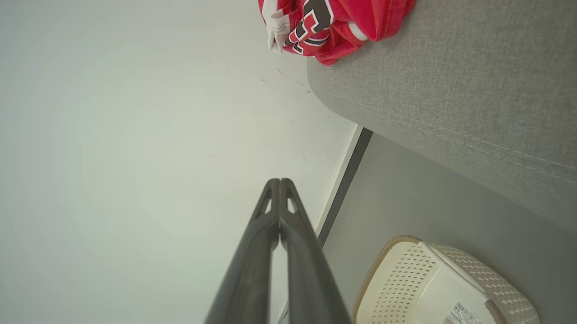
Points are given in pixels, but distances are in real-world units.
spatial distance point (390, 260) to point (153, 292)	0.893 m
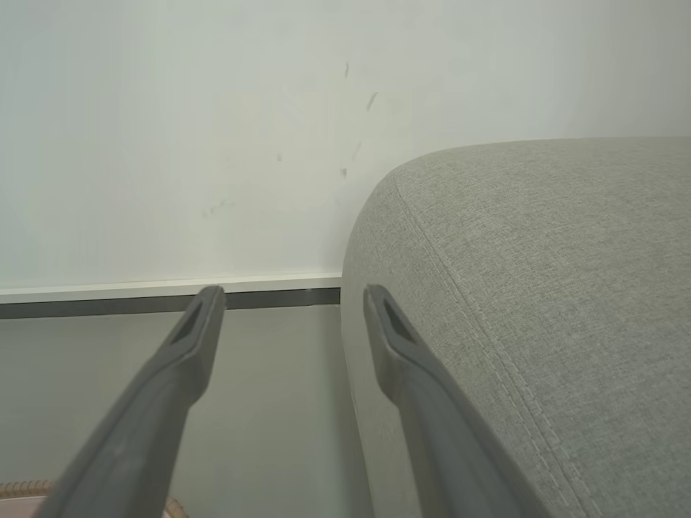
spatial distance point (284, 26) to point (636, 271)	0.396 m
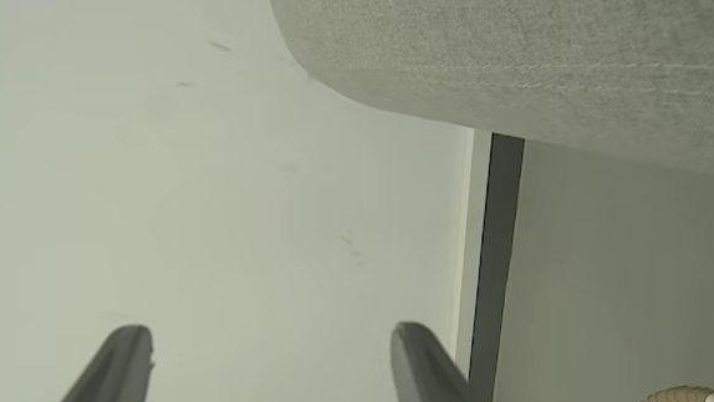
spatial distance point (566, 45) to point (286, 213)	0.494 m
